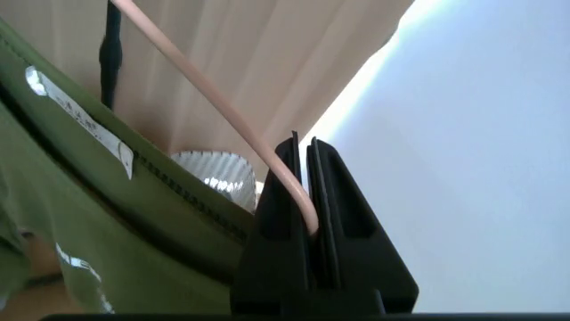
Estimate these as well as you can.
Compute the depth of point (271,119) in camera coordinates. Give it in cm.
104.5
